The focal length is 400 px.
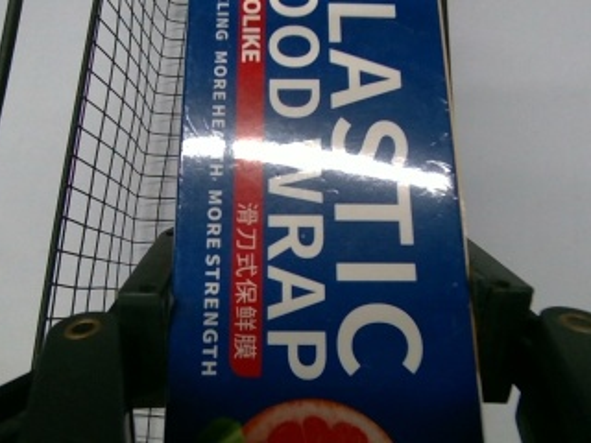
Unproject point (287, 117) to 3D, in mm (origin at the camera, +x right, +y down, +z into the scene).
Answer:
(-2, -18, 70)

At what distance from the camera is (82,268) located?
0.748 ft

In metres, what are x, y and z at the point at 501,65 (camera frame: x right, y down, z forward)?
(0.111, -0.085, 0.223)

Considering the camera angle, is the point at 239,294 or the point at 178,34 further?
the point at 178,34

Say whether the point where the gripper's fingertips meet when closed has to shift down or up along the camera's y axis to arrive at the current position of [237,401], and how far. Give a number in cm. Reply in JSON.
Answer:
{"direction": "down", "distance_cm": 2.0}

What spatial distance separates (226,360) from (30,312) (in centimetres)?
22.1

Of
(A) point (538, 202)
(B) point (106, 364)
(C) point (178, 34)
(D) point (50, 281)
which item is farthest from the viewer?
(C) point (178, 34)

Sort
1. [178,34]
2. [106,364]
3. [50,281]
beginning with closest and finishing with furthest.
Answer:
[106,364]
[50,281]
[178,34]

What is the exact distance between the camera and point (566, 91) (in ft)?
0.710

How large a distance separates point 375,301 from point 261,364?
2.0 centimetres

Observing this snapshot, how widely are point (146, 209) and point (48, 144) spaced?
0.277 ft

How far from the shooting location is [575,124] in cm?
21.2

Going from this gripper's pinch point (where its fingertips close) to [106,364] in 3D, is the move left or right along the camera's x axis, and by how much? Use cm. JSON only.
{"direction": "left", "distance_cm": 2.9}

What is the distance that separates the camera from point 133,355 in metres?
0.065

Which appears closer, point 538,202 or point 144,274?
point 144,274

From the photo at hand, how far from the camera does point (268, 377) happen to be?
0.197 feet

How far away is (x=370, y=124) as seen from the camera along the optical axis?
0.069m

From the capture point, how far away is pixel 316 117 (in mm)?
70

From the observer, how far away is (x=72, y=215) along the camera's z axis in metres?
0.236

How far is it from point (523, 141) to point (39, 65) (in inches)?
11.91

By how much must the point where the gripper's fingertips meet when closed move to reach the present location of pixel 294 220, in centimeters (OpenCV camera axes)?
(-0.3, -0.7, -4.7)

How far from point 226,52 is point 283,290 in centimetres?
4.4

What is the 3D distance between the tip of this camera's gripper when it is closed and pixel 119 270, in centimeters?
15.5

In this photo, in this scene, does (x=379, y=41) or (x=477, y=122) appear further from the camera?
(x=477, y=122)

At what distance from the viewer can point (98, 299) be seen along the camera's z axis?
0.733 ft

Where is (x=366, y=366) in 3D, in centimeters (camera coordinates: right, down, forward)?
(1.1, 2.2, 6.1)
